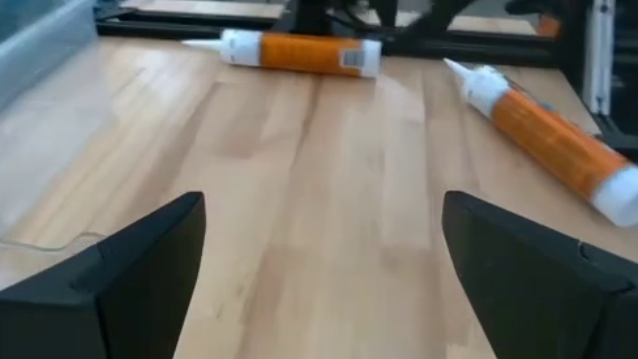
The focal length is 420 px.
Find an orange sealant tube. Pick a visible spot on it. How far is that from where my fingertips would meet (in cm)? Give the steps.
Where the fingertips would meet: pixel (328, 213), depth ≈ 11.0 cm
Orange sealant tube: pixel (612, 183), depth ≈ 35.4 cm
Ahead = object depth - fingertip depth = 35.4 - 11.0 = 24.4 cm
Right of the fingertips ≈ 26.4 cm
Down from the fingertips ≈ 1.8 cm
Total distance = √(ahead² + right² + down²) = √(24.4² + 26.4² + 1.8²) = 36.0 cm
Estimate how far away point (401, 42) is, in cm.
62.4
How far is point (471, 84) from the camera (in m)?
0.501
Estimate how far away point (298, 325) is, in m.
0.301
